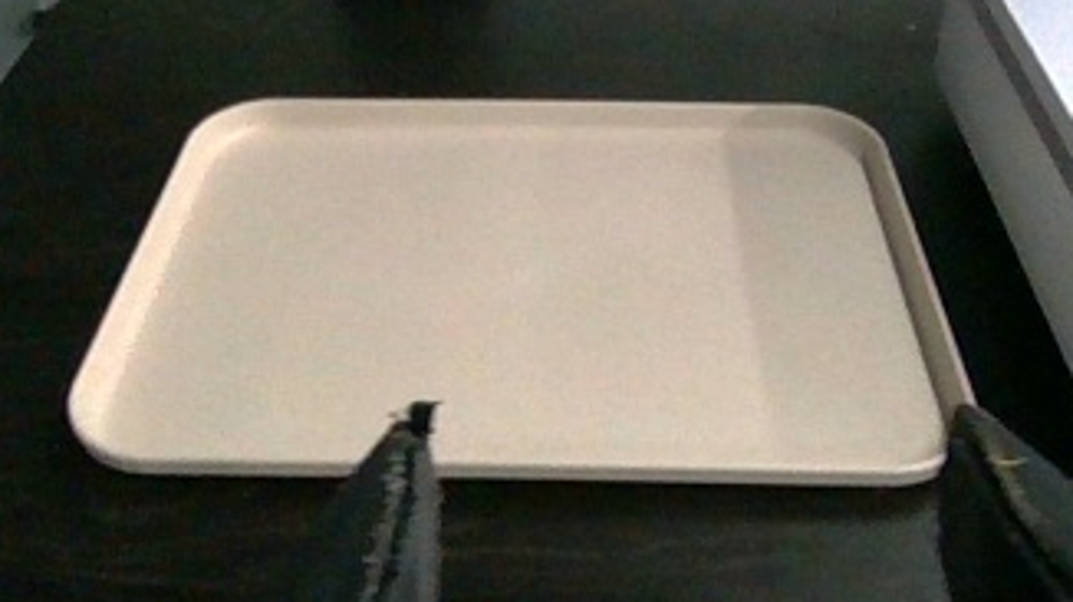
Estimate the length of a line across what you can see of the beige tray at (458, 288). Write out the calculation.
Physical size ≈ 30.1 cm
Edge pixels: (118, 283), (934, 297)
Size in pixels = √((934 - 118)² + (297 - 283)²) = 816 px
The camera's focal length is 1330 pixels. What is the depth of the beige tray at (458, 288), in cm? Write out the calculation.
Depth = focal length · physical size / size in pixels = 1330 · 30.1 / 816 = 49.1 cm
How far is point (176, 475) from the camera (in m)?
0.43
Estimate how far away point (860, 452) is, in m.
0.43
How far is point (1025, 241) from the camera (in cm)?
48.3
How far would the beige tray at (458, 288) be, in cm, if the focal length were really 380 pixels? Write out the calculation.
Depth = focal length · physical size / size in pixels = 380 · 30.1 / 816 = 14.0 cm
